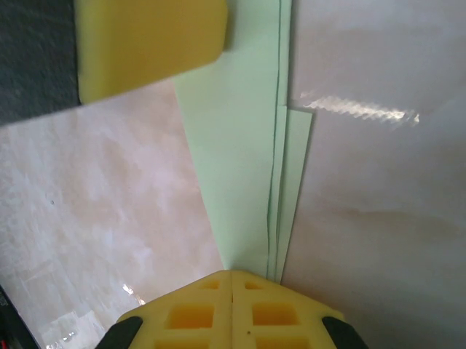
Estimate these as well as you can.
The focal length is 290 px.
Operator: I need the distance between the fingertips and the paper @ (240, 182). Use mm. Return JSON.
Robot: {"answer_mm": 36}
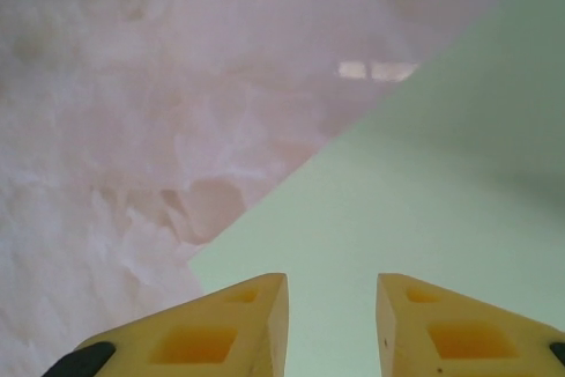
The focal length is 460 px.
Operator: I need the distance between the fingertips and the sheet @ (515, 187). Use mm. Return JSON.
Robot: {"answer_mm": 54}
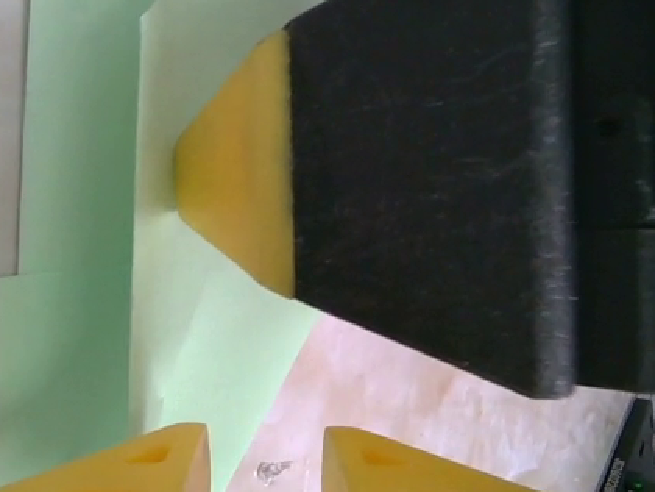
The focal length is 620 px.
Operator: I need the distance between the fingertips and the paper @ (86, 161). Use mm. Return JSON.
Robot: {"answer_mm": 62}
